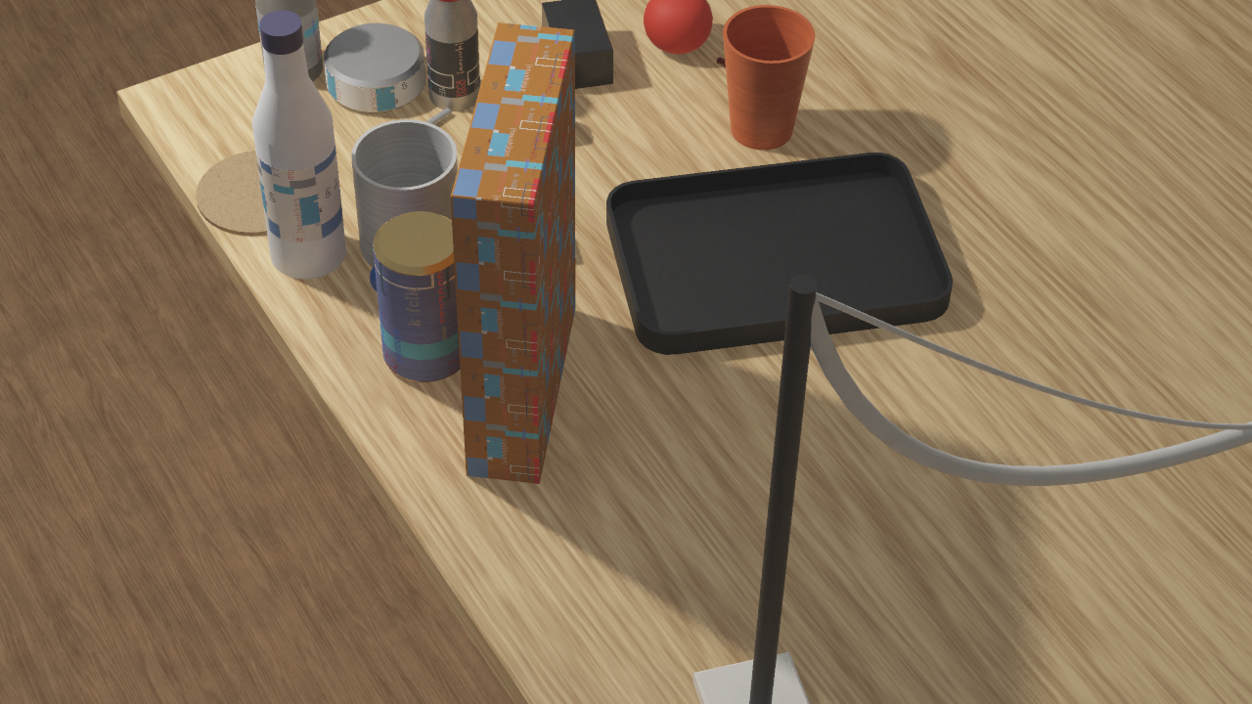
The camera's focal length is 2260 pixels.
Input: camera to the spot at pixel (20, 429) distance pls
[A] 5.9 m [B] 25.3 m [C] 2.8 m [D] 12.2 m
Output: C
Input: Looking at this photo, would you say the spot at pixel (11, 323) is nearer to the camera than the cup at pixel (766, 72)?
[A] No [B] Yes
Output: A
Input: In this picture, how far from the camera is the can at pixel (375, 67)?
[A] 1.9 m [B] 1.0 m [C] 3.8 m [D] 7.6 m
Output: A
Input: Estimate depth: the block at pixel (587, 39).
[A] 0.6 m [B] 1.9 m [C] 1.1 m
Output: B
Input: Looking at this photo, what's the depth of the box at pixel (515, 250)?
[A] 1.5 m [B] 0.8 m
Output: A
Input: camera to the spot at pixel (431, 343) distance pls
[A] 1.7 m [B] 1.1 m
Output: A
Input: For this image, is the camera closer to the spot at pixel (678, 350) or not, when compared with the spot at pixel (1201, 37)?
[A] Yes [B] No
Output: A
